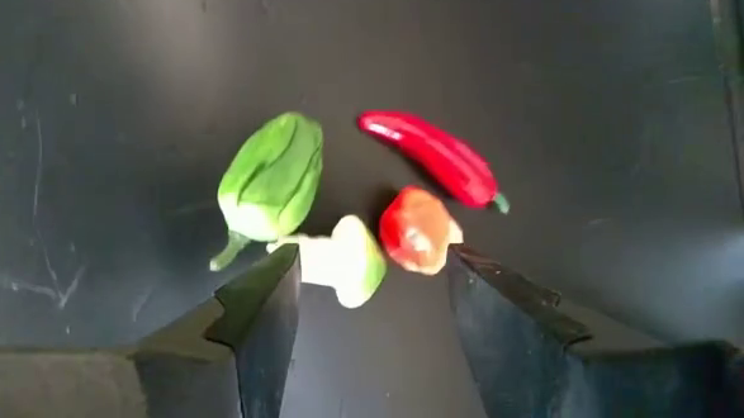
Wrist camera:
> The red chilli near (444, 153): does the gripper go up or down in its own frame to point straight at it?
up
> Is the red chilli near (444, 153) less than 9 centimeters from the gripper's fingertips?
yes
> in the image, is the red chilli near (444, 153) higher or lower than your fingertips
higher
